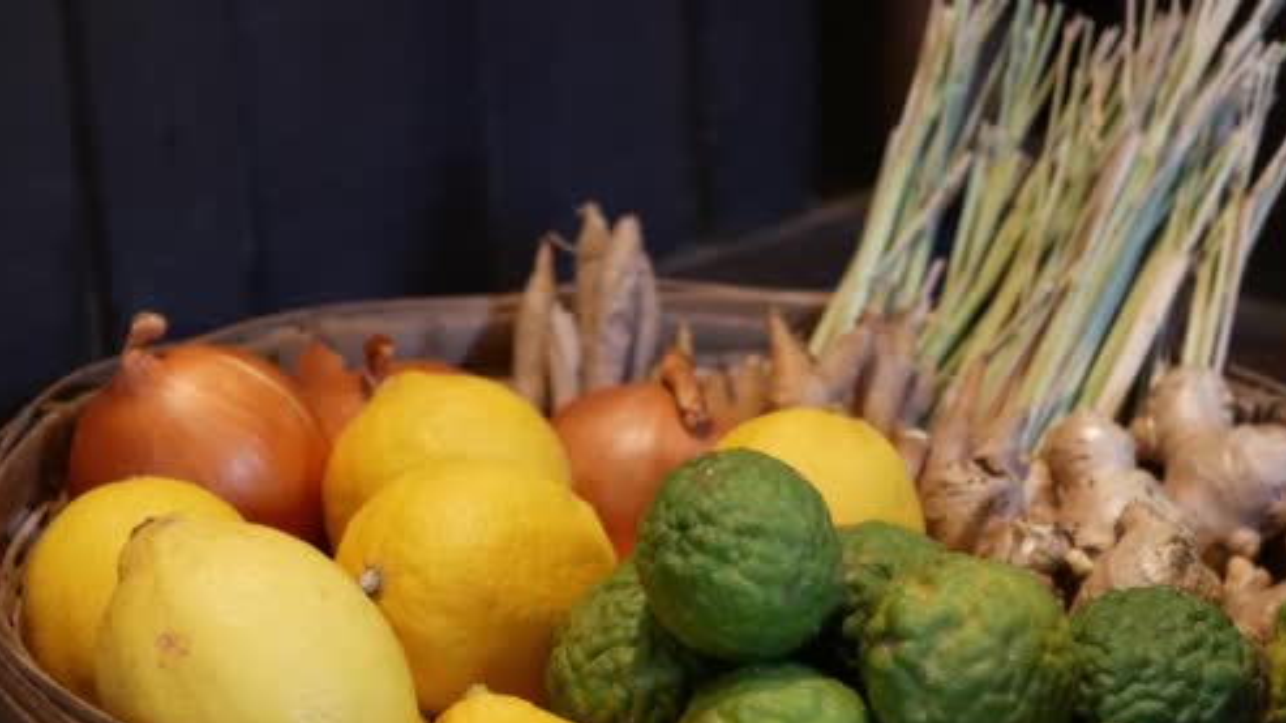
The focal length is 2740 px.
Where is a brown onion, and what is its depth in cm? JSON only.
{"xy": [204, 429], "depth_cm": 83.5}
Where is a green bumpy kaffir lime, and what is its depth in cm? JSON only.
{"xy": [969, 666], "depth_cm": 65.7}
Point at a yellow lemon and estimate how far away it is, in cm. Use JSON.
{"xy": [259, 664], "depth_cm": 68.0}
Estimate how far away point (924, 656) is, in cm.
65.9
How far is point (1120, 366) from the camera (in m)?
0.928
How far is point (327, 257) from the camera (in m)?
1.133
